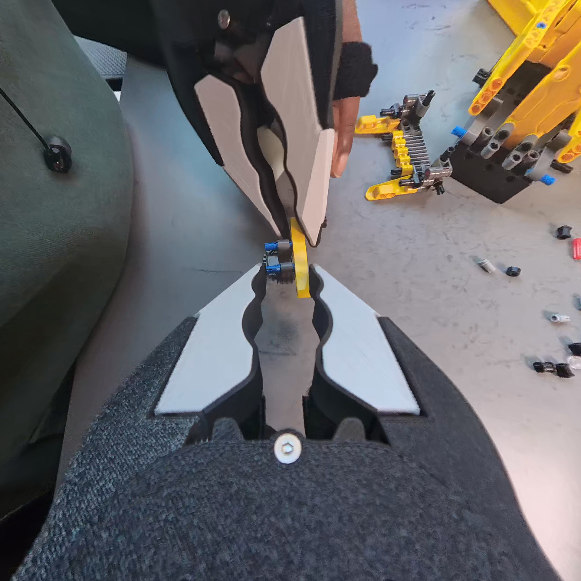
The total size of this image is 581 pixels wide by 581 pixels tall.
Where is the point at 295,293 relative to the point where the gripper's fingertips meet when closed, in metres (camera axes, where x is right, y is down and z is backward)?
(0.003, 0.016, -0.019)

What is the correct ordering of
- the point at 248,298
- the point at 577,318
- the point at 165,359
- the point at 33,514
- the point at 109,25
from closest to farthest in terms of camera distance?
the point at 165,359, the point at 248,298, the point at 33,514, the point at 577,318, the point at 109,25

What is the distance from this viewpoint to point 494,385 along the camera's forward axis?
160 millimetres

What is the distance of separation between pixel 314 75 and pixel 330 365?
12.2 centimetres

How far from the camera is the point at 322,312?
103 mm

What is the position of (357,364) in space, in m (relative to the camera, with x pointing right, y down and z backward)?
(0.021, 0.023, -0.075)

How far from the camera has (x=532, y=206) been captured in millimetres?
191

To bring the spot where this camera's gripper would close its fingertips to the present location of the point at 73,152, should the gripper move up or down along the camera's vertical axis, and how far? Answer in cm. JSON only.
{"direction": "up", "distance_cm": 6.7}

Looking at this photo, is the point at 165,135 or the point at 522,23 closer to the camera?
the point at 165,135

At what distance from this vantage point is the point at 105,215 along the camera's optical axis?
0.484 feet

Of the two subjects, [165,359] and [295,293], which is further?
[295,293]

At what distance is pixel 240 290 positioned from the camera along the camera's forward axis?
0.11 meters

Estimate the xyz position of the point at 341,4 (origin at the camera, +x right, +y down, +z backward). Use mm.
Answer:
(20, -113, -96)

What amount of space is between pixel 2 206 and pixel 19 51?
9.2cm

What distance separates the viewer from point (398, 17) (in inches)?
9.21

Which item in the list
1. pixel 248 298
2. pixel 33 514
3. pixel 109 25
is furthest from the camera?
pixel 109 25

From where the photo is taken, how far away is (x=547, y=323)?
17.0 cm

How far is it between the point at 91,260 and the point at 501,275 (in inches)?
10.75

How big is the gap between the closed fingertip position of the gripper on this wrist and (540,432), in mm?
190

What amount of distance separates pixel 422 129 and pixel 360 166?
6.7 centimetres

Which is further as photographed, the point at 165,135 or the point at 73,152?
the point at 165,135

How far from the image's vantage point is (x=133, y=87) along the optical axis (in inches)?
8.17

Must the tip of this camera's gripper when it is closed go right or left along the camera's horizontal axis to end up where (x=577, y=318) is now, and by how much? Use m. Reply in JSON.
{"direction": "right", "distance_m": 0.202}

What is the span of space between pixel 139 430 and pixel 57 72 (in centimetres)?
21.4

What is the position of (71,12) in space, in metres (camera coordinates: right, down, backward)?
(-0.190, -0.241, -0.212)

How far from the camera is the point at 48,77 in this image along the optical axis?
0.462 feet

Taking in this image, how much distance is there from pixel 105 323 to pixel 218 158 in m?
0.13
